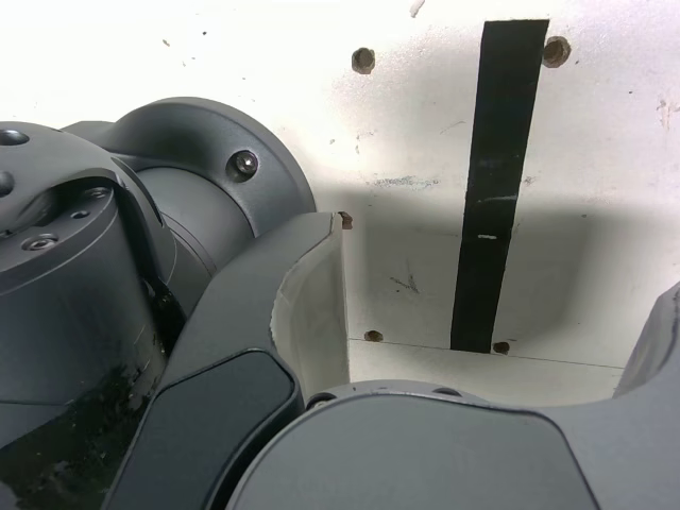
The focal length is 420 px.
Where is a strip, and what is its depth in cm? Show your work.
Position in the image: (491, 191)
Endpoints: (467, 179), (518, 188)
Span in the image = √((518 − 467)² + (188 − 179)²) = 52 px
Actual span ≈ 2.0 cm
Depth = focal length × actual span / span in the image = 420 × 2.0 / 52 = 16.2 cm
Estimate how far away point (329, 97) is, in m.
0.16
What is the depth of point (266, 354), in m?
0.07
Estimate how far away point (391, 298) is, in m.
0.20
